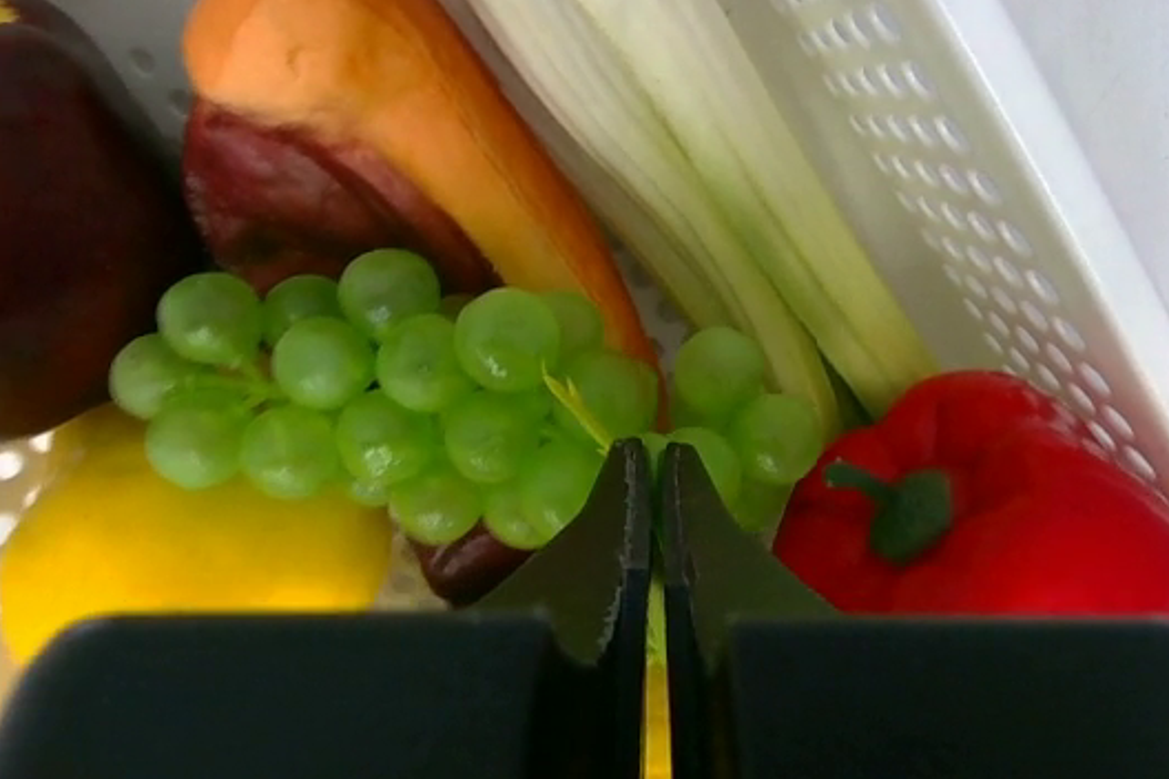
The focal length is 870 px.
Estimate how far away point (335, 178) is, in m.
0.168
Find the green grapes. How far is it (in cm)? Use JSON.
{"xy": [392, 392], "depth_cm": 16.0}
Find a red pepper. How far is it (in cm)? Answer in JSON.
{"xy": [990, 516], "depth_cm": 15.2}
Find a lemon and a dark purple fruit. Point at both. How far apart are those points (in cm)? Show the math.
Lemon: pixel (173, 558), depth ≈ 16.7 cm
Dark purple fruit: pixel (38, 204), depth ≈ 15.6 cm
Gap across the image ≈ 7.0 cm
Depth gap = 16.7 - 15.6 = 1.1 cm
Distance = √(gap across the image² + depth gap²) = √(7.0² + 1.1²) = 7.1 cm
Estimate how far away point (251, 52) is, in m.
0.144
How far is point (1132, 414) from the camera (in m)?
0.162
